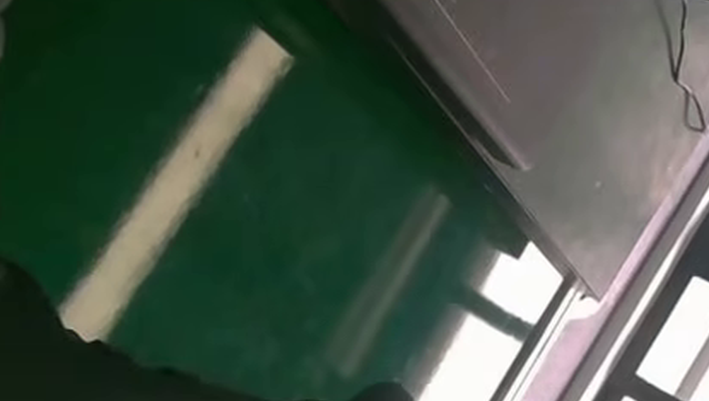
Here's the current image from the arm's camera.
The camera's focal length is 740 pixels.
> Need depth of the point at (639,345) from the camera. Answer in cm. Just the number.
175.6
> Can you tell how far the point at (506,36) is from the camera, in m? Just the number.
0.324
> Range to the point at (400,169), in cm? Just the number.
38.7
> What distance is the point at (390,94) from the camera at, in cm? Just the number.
36.1
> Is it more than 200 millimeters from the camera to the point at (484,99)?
yes
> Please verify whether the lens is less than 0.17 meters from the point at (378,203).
no
